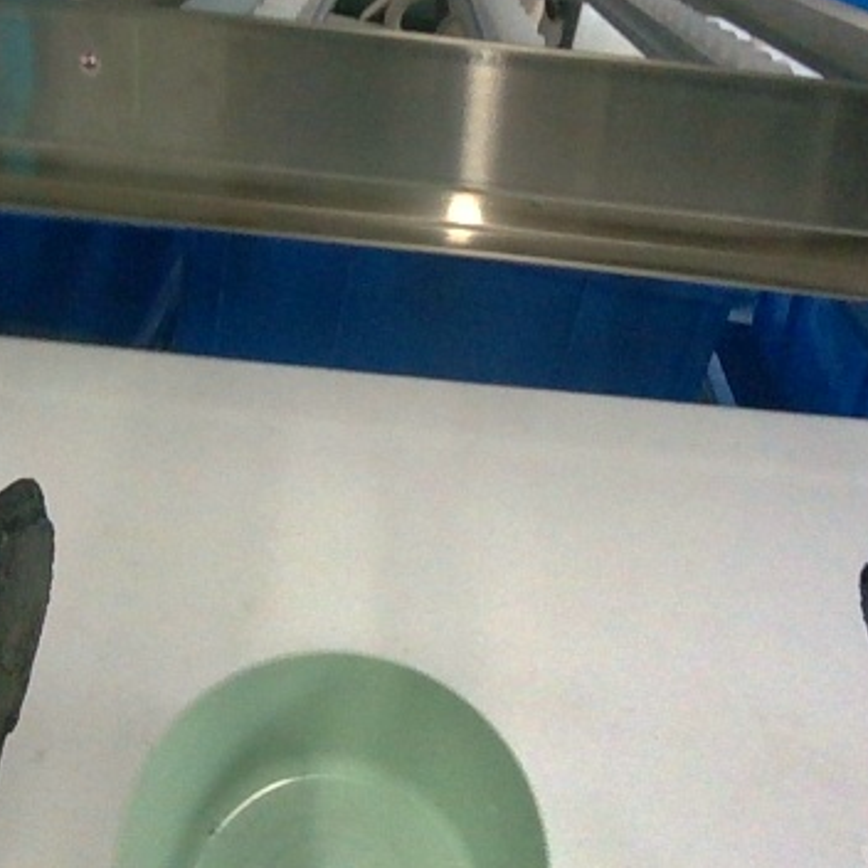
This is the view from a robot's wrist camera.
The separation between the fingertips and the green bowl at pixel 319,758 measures 27.3 cm.
